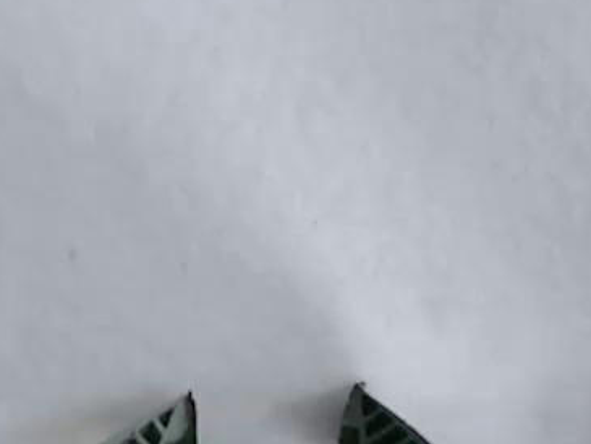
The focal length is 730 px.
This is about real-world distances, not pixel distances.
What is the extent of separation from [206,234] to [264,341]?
0.021 m

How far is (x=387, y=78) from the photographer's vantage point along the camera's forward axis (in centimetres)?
12.0

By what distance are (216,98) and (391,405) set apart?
0.059m

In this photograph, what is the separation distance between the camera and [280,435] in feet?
0.406

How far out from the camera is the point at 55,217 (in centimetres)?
12.0

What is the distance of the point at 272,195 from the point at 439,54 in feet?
0.112

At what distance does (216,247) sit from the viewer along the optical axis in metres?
0.121

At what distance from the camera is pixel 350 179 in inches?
4.77

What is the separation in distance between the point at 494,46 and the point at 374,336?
5.0 cm

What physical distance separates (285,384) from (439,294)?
0.098 feet

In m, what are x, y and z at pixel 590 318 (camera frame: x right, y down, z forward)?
(0.049, 0.016, 0.125)

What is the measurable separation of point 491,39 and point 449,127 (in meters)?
0.015

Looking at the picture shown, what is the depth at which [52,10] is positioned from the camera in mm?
117

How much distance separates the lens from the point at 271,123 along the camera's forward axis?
120 millimetres

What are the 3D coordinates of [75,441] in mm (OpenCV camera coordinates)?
(-38, 38, 123)

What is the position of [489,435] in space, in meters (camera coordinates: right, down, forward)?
(0.033, 0.036, 0.125)

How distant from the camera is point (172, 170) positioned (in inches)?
4.72

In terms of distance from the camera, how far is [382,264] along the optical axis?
0.122 metres
